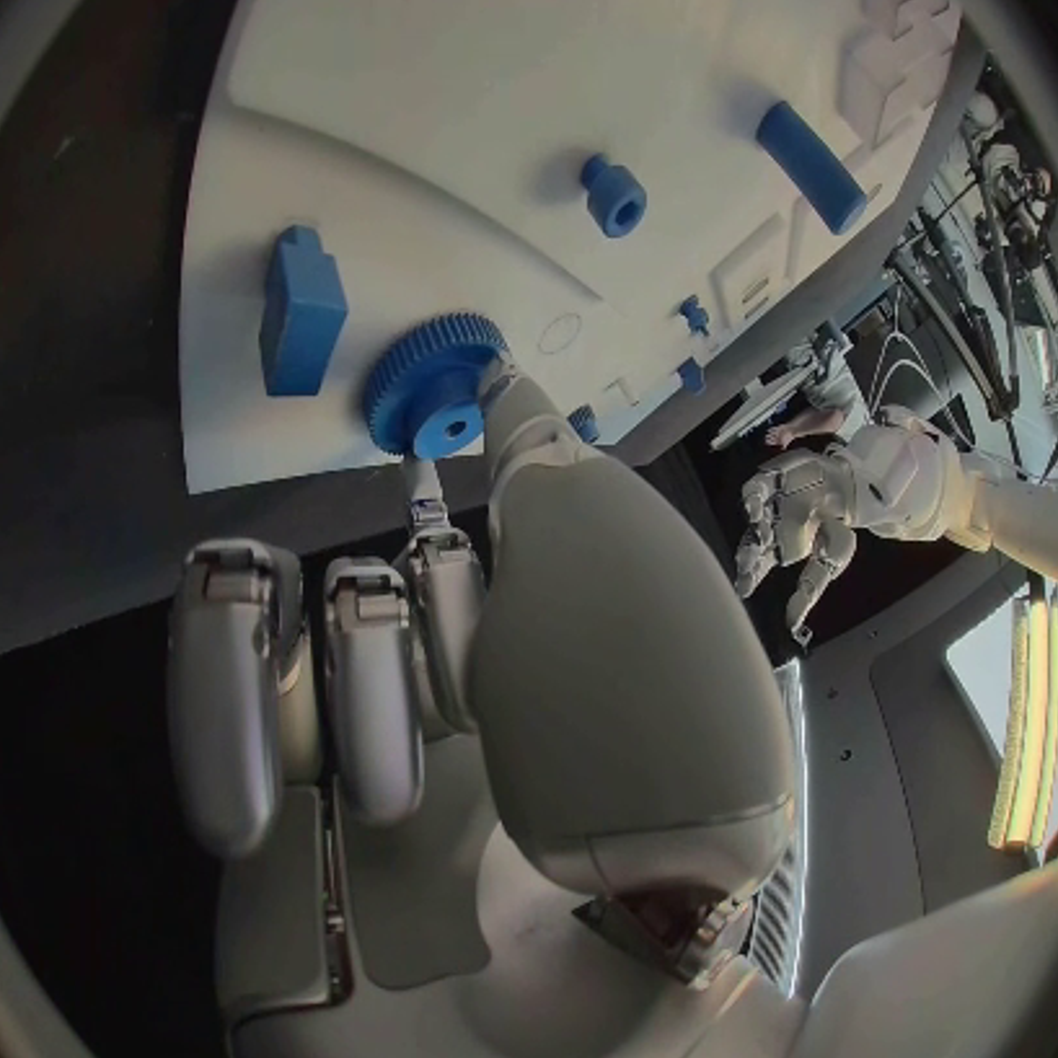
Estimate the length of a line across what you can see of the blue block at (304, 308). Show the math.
Real size ≈ 3.1 cm
Opposite edges: (295, 396), (313, 232)
Apparent size = √((313 - 295)² + (396 - 232)²) = 165 px
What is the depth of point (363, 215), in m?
0.07
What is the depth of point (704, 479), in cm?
228.9
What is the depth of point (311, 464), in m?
0.14
